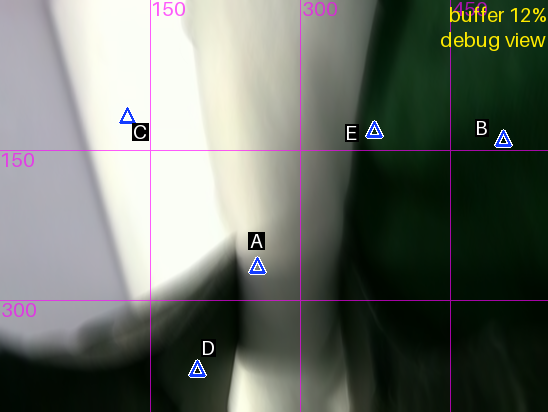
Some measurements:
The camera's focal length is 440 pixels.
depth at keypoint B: 8.5 cm
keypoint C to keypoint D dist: 33.2 cm
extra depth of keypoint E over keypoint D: 2.7 cm
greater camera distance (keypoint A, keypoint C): keypoint C
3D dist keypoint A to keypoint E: 5.0 cm
